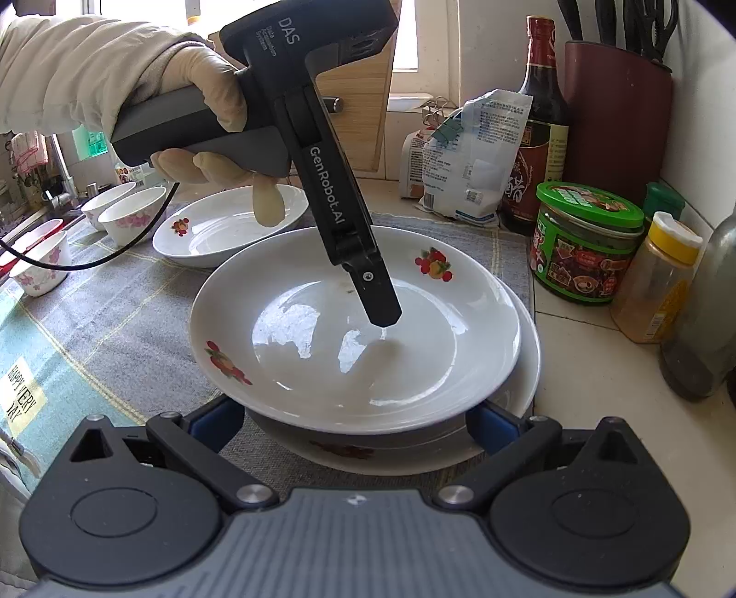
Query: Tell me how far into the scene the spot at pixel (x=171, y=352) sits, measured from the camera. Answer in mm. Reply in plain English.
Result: From the lens, the spot at pixel (x=171, y=352) is about 236 millimetres away.
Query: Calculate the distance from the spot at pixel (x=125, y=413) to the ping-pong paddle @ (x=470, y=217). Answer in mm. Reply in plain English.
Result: This photo doesn't show any ping-pong paddle.
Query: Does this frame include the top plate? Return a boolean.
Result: True
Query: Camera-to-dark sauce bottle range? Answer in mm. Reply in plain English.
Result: The z-distance from the camera to the dark sauce bottle is 268 millimetres.
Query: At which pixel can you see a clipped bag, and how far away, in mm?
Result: (x=474, y=161), 317 millimetres
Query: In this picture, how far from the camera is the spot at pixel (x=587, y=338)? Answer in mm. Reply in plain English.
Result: The depth of the spot at pixel (x=587, y=338) is 218 millimetres.
